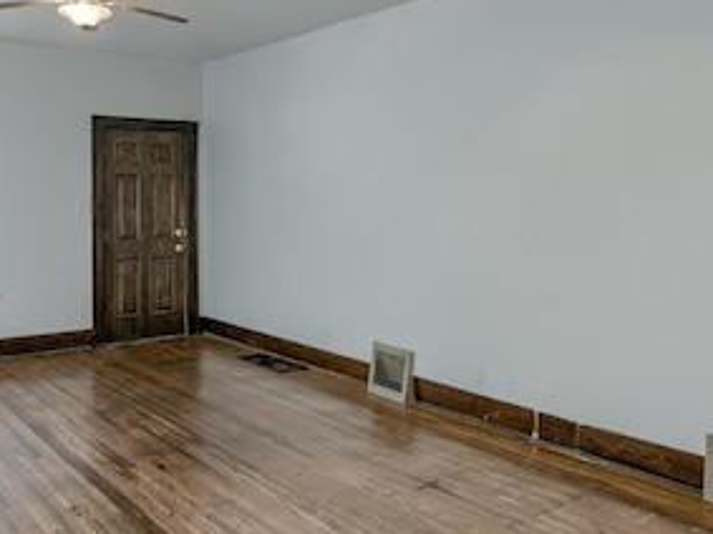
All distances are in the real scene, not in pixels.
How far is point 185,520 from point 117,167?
15.0ft

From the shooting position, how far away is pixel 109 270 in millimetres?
7290

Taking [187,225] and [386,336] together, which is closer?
[386,336]

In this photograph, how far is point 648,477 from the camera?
406 cm

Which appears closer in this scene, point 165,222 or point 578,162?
point 578,162

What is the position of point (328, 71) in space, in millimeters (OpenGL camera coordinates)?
(-238, 1653, -6136)

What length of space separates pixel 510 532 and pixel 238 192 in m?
4.75

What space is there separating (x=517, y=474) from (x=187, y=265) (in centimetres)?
466

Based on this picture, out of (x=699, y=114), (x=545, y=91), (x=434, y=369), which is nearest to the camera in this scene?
(x=699, y=114)

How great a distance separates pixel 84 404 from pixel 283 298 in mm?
2058

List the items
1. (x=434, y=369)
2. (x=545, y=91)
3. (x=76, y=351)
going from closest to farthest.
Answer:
(x=545, y=91), (x=434, y=369), (x=76, y=351)

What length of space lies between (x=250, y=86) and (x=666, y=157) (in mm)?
4308

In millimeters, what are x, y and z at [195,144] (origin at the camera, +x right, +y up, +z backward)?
(-1715, 1313, -7786)

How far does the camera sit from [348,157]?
5999 mm

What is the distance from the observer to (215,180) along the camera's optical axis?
7.67 m

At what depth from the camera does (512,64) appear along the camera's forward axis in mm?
4601

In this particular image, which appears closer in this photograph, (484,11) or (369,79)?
(484,11)

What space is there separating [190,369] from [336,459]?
2.47m

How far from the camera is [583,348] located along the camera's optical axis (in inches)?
172

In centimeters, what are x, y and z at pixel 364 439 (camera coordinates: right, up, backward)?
(4, -102, -467)

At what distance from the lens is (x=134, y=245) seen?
7444 millimetres

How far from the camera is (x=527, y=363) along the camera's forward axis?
467cm

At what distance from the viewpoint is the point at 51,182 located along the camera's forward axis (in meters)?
6.88
